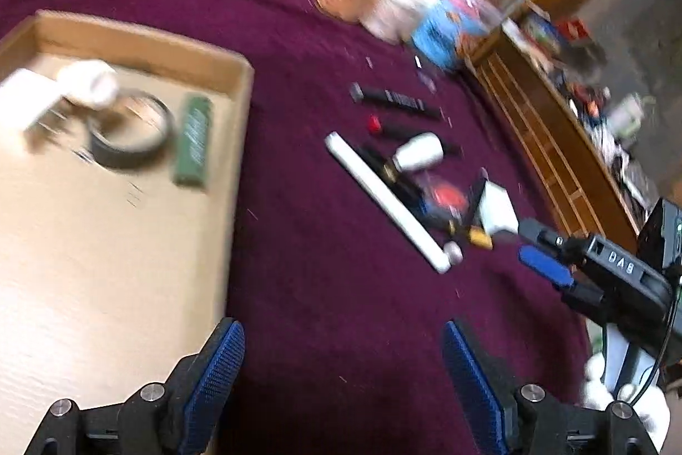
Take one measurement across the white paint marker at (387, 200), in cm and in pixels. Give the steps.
Real size ≈ 15.1 cm
Edges: (328, 135), (448, 269)
Size in the image = √((448 − 328)² + (269 − 135)²) = 180 px
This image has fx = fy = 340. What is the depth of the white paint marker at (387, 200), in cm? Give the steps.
Distance = focal length × real size / size in the image = 340 × 15.1 / 180 = 28.5 cm
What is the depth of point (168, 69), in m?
0.222
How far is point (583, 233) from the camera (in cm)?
85.9
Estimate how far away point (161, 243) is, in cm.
17.4
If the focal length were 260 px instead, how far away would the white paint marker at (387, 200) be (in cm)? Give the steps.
Distance = focal length × real size / size in the image = 260 × 15.1 / 180 = 21.8 cm
